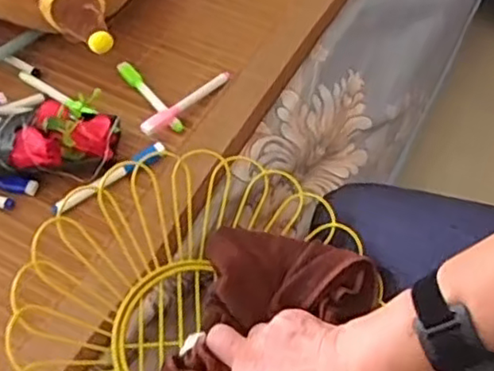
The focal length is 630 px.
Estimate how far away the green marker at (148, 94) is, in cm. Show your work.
Edge pixels: (119, 63), (182, 132)
Physical size across the line of sight ≈ 9.7 cm
Size in pixels = √((182 − 119)² + (132 − 63)²) = 93 px
Depth = focal length × physical size ÷ size in pixels = 630 × 9.7 ÷ 93 = 65.7 cm
